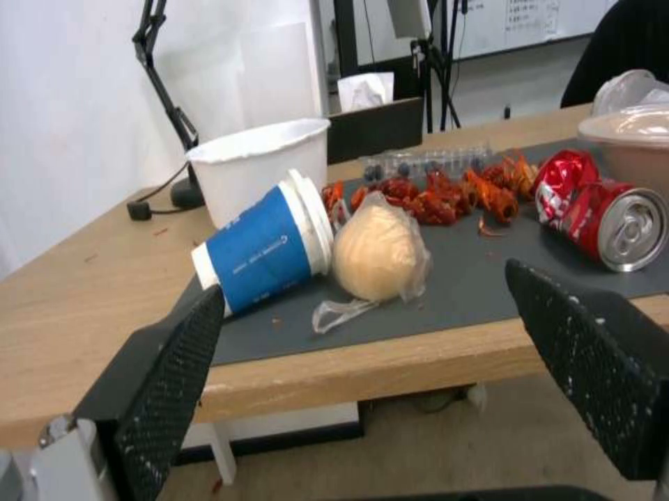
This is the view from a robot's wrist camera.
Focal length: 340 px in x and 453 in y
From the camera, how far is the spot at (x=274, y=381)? 25.6 cm
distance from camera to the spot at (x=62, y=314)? 40.5 cm
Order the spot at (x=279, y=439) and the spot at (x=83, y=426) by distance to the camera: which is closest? the spot at (x=83, y=426)
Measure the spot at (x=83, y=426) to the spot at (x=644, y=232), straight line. 36.7 cm
